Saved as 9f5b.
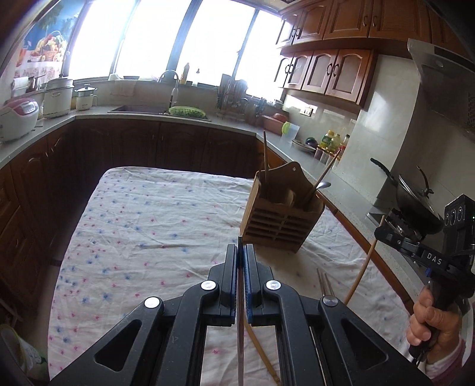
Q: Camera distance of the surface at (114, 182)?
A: Roughly 43.9 centimetres
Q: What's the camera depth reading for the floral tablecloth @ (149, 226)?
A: Roughly 35.9 centimetres
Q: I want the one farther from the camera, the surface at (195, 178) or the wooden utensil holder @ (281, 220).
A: The surface at (195, 178)
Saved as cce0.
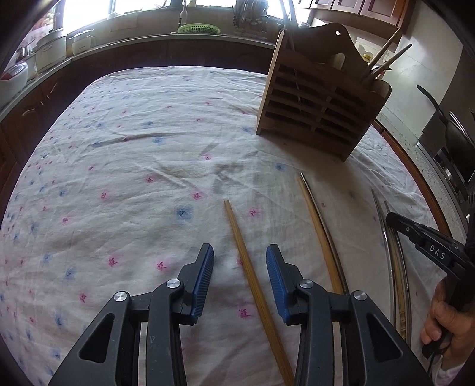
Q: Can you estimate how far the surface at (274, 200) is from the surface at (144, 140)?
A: Roughly 15.8 centimetres
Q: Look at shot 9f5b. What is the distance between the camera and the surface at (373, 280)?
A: Roughly 40.1 centimetres
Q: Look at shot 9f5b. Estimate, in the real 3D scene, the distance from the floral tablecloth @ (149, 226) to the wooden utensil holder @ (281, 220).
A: Roughly 27.9 centimetres
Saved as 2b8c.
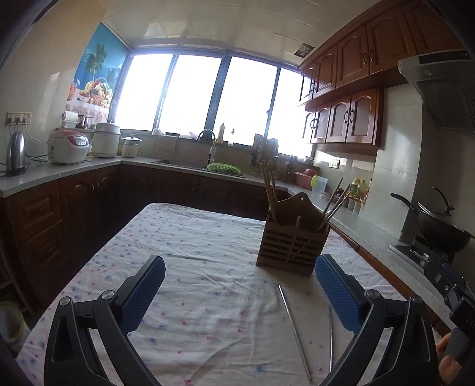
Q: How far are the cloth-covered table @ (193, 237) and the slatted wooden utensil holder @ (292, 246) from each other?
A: Roughly 28.3 centimetres
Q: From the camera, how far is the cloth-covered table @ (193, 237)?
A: Roughly 52.9 centimetres
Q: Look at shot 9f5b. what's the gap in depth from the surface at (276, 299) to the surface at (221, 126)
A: Roughly 116.4 centimetres
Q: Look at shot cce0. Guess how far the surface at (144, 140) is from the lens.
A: Roughly 18.2 centimetres
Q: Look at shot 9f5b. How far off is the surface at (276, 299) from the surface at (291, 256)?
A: Roughly 36.0 centimetres
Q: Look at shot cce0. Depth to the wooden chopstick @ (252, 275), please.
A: Roughly 12.6 centimetres
